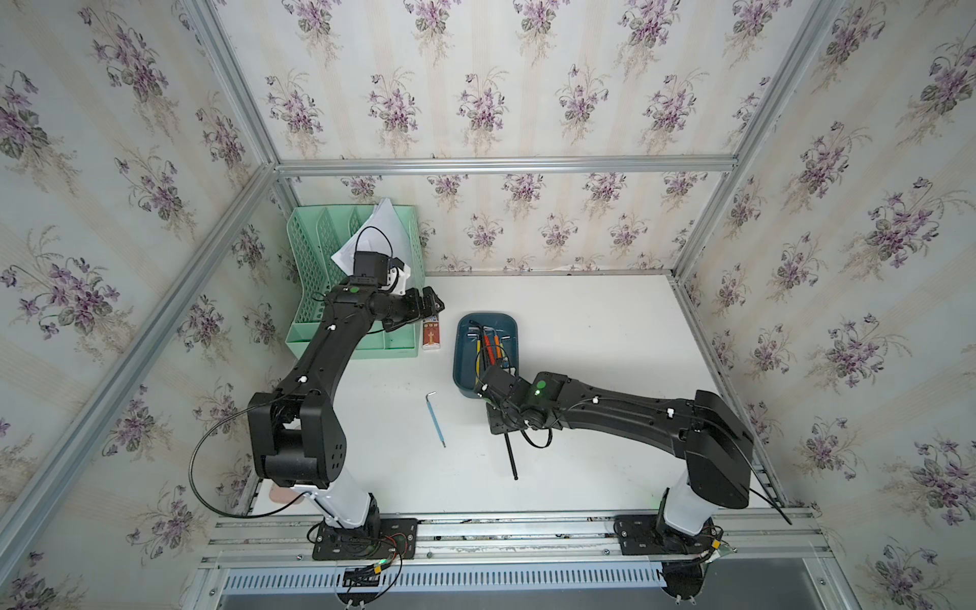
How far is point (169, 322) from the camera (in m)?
0.620
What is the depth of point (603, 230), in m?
1.162
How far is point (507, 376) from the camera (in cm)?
63.5
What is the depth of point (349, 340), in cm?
56.5
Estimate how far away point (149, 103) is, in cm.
63.0
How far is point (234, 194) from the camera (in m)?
0.842
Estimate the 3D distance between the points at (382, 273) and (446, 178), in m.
0.443
